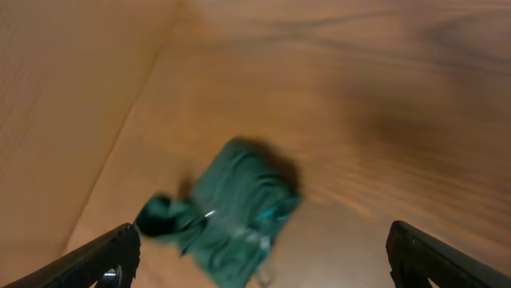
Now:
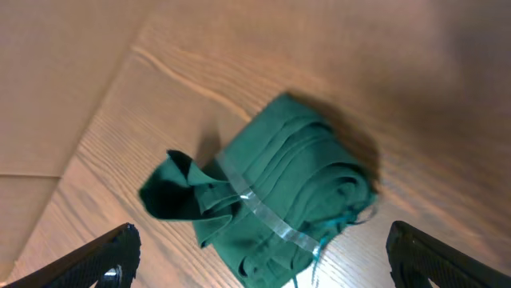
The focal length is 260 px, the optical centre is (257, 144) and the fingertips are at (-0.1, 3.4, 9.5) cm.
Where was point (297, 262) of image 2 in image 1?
[252, 254]
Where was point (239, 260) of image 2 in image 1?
[208, 255]
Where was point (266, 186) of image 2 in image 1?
[224, 204]
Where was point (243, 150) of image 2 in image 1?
[207, 182]
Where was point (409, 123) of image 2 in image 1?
[312, 144]
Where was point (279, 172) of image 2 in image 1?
[231, 191]
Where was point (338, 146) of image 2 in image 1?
[267, 166]
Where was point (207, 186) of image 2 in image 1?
[183, 213]
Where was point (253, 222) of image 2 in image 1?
[217, 230]
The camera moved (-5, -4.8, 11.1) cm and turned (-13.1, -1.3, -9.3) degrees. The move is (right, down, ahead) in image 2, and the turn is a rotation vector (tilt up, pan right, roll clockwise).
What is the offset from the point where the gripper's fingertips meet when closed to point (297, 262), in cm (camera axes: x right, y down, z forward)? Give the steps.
In image 1: (252, 254)
Lens distortion: small
Corrected for the turn = (252, 254) rotated by (13.1, 1.3, 9.3) degrees = (246, 188)
Parallax in y = 188 - 262 = -74 px
Pixels from centre = 188 - 144 = 44 px
Depth = (focal length * move down - pixels from centre * move ahead) / parallax = (260 * (-4.8) - 44 * 11.1) / (-74) = (-1248 - 488.4) / (-74) = -1736.4 / (-74) = 23.5 cm
Right of the camera = (x - centre x) * depth / focal length = (297 - 257) * 23.5 / 260 = 3.6 cm
Down from the camera = (y - centre y) * depth / focal length = (262 - 144) * 23.5 / 260 = 10.7 cm
From the fingertips = (right, down, depth) - fingertips = (3.6, 10.7, 23.5) - (-0.1, 3.4, 9.5) = (3.7, 7.3, 14.0) cm
Between the fingers? no
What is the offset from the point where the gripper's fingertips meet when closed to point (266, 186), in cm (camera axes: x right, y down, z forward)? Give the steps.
In image 1: (224, 204)
Lens distortion: small
Corrected for the turn = (224, 204) rotated by (13.1, 1.3, 9.3) degrees = (226, 138)
Parallax in y = 138 - 186 = -48 px
Pixels from centre = 138 - 144 = -6 px
Depth = (focal length * move down - pixels from centre * move ahead) / parallax = (260 * (-4.8) - (-6) * 11.1) / (-48) = (-1248 - (-66.6)) / (-48) = -1181.4 / (-48) = 24.6 cm
Right of the camera = (x - centre x) * depth / focal length = (266 - 257) * 24.6 / 260 = 0.9 cm
Down from the camera = (y - centre y) * depth / focal length = (186 - 144) * 24.6 / 260 = 4.0 cm
From the fingertips = (right, down, depth) - fingertips = (0.9, 4.0, 24.6) - (-0.1, 3.4, 9.5) = (1.0, 0.6, 15.1) cm
Between the fingers? no
